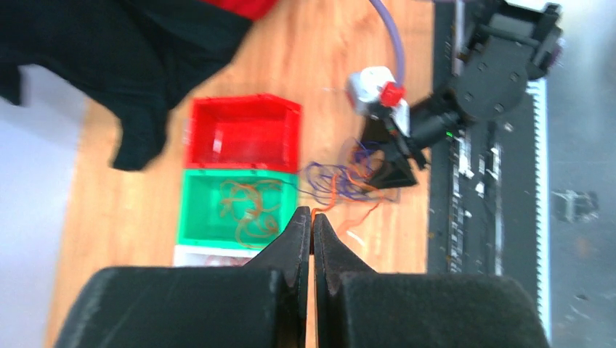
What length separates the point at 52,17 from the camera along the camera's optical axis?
425 millimetres

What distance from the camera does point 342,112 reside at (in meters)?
0.546

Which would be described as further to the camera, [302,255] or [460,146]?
[460,146]

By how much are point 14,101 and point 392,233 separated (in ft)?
1.953

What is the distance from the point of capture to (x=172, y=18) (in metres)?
0.532

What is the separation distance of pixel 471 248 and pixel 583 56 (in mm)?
342

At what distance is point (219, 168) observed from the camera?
49.4 centimetres

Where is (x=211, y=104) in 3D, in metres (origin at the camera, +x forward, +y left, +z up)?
(0.522, 0.170, 0.122)

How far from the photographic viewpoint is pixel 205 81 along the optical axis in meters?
0.611

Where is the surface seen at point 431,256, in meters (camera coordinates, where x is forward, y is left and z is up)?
(0.487, -0.184, -0.123)

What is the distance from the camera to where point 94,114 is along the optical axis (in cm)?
65.7

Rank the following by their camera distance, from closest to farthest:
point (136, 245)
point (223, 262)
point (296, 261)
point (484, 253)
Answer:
1. point (296, 261)
2. point (484, 253)
3. point (223, 262)
4. point (136, 245)

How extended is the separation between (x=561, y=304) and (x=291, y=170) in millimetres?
435

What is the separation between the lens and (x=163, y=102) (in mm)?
568

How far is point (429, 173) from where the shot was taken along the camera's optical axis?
504mm

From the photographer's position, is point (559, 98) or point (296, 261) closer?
point (296, 261)

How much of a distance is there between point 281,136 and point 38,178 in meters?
0.469

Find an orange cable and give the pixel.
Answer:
(334,190)
